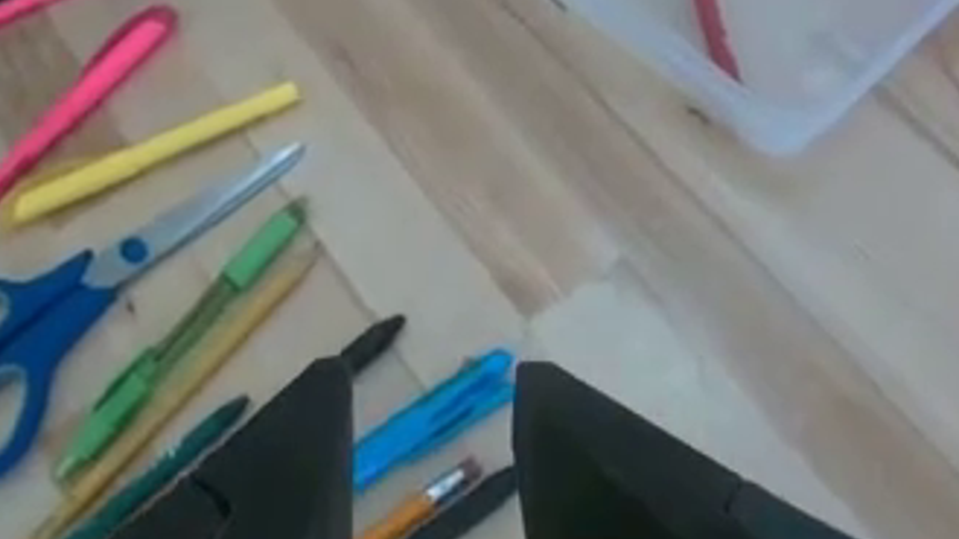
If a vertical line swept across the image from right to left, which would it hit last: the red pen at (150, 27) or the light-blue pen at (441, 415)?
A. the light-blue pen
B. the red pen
B
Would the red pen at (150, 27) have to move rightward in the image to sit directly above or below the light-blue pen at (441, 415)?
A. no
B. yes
B
